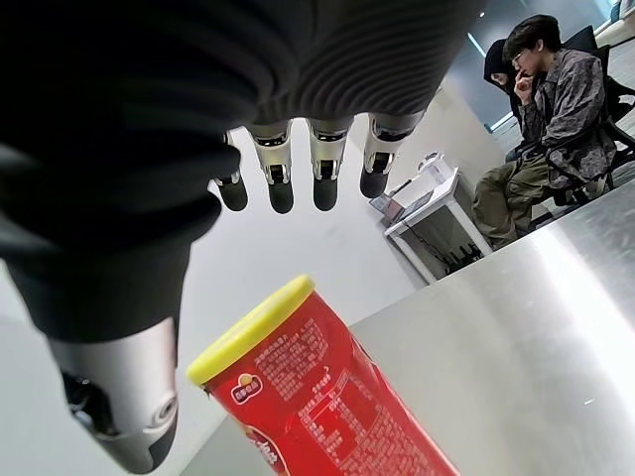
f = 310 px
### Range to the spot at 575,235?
15.4 inches.

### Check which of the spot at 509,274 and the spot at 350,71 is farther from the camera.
The spot at 509,274.

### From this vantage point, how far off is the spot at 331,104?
3.1 inches.

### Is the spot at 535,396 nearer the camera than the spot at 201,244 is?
Yes.

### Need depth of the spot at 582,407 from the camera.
8.3 inches.

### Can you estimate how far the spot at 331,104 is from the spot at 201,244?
34.7 inches.

